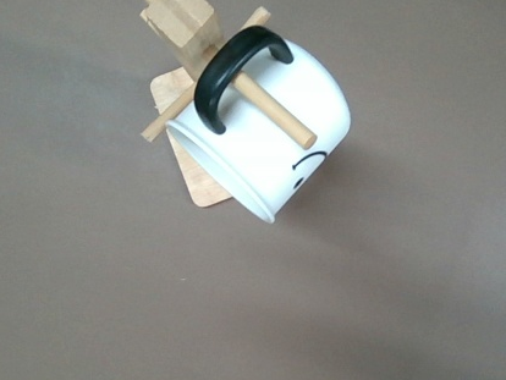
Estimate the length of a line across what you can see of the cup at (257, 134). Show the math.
Actual size: about 10.5 cm
Endpoints: (214, 178), (324, 68)
Size in the image = sqrt((324 - 214)^2 + (178 - 68)^2) = 156 px
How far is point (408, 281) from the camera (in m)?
0.577
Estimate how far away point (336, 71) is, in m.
0.556
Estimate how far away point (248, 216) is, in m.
0.571
